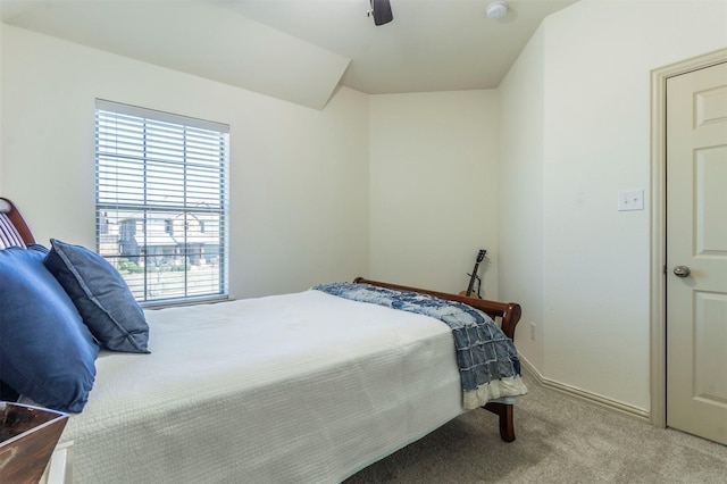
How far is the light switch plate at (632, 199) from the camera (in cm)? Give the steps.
Opposite edges: (617, 200), (644, 200)
Actual size ≈ 16.0 cm
Size in pixels = 644 − 617 = 27 px
Focal length ≈ 330 px
Depth = focal length × actual size ÷ size in pixels = 330 × 16.0 ÷ 27 = 195.6 cm
